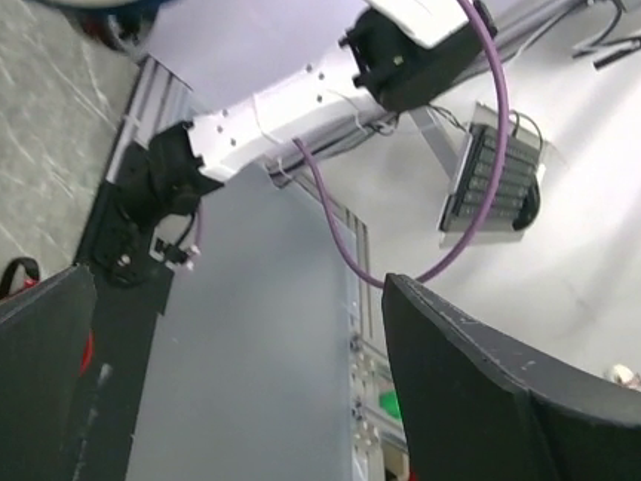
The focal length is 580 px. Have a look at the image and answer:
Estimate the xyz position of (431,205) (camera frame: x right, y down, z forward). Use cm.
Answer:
(22.3, -7.2, 121.4)

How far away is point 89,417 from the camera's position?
1.814ft

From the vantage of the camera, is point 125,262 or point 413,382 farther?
point 125,262

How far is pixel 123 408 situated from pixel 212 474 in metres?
0.137

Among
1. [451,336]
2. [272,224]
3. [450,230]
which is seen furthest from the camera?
[272,224]

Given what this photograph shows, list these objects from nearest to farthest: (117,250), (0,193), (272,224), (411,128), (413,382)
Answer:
(413,382)
(0,193)
(117,250)
(272,224)
(411,128)

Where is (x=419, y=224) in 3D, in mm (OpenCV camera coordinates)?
(205, -34, 1254)

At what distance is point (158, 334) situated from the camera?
2.189 ft

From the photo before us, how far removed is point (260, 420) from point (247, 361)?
0.077 metres

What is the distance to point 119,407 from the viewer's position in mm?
584

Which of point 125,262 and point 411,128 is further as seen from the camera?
point 411,128

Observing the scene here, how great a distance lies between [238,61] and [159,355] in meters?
0.475

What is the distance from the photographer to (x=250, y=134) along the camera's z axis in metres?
0.585

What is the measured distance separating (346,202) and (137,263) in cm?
59.9

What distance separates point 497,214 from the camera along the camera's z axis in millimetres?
988

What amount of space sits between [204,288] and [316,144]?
0.339 metres

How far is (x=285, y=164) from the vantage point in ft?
3.334

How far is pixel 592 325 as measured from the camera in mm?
1634

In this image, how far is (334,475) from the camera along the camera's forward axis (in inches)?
32.78

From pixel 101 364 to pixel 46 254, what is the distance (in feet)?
0.423

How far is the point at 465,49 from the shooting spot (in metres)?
0.500

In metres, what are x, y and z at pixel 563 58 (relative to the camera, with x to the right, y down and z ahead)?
(0.362, -0.273, 0.896)

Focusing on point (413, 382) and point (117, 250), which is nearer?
point (413, 382)
